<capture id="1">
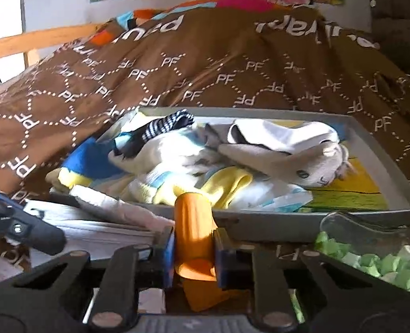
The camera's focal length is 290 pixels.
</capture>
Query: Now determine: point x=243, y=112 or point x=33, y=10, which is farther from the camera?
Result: As for point x=243, y=112 and point x=33, y=10, the farther away is point x=33, y=10.
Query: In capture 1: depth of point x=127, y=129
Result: The depth of point x=127, y=129 is 402 mm.
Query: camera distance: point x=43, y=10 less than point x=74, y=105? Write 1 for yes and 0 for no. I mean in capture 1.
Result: 0
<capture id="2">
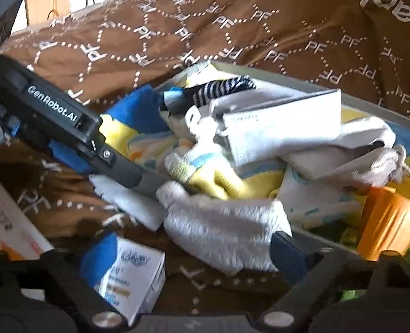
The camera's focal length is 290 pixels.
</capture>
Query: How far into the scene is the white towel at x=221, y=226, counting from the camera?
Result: In this image, the depth of the white towel at x=221, y=226 is roughly 183 mm.
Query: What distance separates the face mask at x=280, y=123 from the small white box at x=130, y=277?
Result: The distance from the face mask at x=280, y=123 to the small white box at x=130, y=277 is 143 mm.
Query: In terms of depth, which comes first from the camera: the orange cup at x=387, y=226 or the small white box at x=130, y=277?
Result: Of the orange cup at x=387, y=226 and the small white box at x=130, y=277, the shallower in depth is the orange cup.
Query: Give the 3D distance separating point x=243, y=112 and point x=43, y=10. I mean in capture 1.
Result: A straight line from point x=243, y=112 to point x=43, y=10 would be 1361 mm long.
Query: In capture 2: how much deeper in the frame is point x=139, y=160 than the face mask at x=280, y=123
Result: The distance from the camera to point x=139, y=160 minus the distance to the face mask at x=280, y=123 comes out to 51 mm.
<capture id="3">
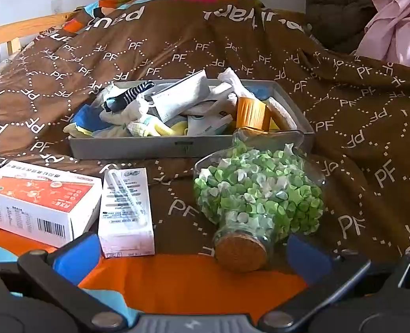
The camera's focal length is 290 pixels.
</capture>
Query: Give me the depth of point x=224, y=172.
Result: The range from the camera to point x=224, y=172 is 304 mm.
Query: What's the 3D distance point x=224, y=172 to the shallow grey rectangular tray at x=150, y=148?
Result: Straight-line distance, point x=224, y=172 to the shallow grey rectangular tray at x=150, y=148: 127 mm.
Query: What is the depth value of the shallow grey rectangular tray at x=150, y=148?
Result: The distance between the lens and the shallow grey rectangular tray at x=150, y=148 is 385 mm.
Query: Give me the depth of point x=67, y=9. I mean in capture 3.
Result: From the lens, point x=67, y=9 is about 1162 mm away.
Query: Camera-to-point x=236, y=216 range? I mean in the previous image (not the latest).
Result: Point x=236, y=216 appears at a camera distance of 176 mm.
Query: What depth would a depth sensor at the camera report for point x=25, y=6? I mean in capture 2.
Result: Point x=25, y=6 sits 485 mm from the camera.
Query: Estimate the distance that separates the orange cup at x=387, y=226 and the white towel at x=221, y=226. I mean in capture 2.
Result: Measured point to point, the orange cup at x=387, y=226 and the white towel at x=221, y=226 are 101 mm apart.
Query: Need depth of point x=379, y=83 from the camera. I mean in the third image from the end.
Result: The depth of point x=379, y=83 is 436 mm.
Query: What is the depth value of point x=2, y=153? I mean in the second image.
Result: Measured from the camera, point x=2, y=153 is 236 mm away.
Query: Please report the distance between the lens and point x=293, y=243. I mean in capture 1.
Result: Point x=293, y=243 lies at roughly 230 mm from the camera.
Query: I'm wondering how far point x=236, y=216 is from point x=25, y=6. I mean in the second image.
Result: A straight line from point x=25, y=6 to point x=236, y=216 would be 646 mm long.
